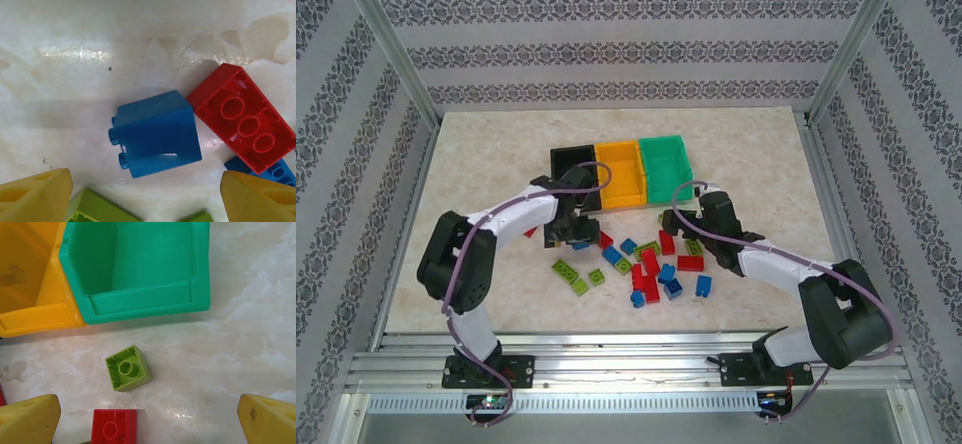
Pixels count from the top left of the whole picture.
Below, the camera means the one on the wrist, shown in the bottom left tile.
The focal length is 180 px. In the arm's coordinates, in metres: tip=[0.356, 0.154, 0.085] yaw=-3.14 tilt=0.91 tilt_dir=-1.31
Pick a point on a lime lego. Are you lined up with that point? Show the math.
Lime lego: pixel (128, 368)
Spot straight below the gripper: (175, 408)
Error right in the picture: about -0.040 m
Error up in the picture: about 0.035 m
Picture right, in the arm's axes = (cos(yaw), sin(yaw)) = (cos(-3.14), sin(-3.14)) = (-1.000, -0.002)
Picture up, in the arm's axes = (-sin(yaw), cos(yaw)) = (0.002, -1.000)
Move = error right * picture right + error up * picture up = -0.040 * (-1.000, -0.002) + 0.035 * (0.002, -1.000) = (0.040, -0.035) m
Goal = tip + move = (0.356, 0.154) + (0.040, -0.035) = (0.396, 0.119) m
Length of the move = sqrt(0.040^2 + (-0.035)^2) = 0.053 m
Lined up (within 0.02 m)? 0.053 >= 0.02, so no
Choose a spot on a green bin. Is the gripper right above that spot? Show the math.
Green bin: pixel (138, 305)
Spot straight below the gripper: (175, 408)
Error right in the picture: about -0.021 m
Error up in the picture: about 0.085 m
Picture right, in the arm's axes = (cos(yaw), sin(yaw)) = (cos(-3.14), sin(-3.14)) = (-1.000, -0.002)
Picture up, in the arm's axes = (-sin(yaw), cos(yaw)) = (0.002, -1.000)
Move = error right * picture right + error up * picture up = -0.021 * (-1.000, -0.002) + 0.085 * (0.002, -1.000) = (0.021, -0.085) m
Goal = tip + move = (0.356, 0.154) + (0.021, -0.085) = (0.377, 0.069) m
Length of the move = sqrt(0.021^2 + (-0.085)^2) = 0.088 m
Lined up (within 0.02 m)? 0.088 >= 0.02, so no
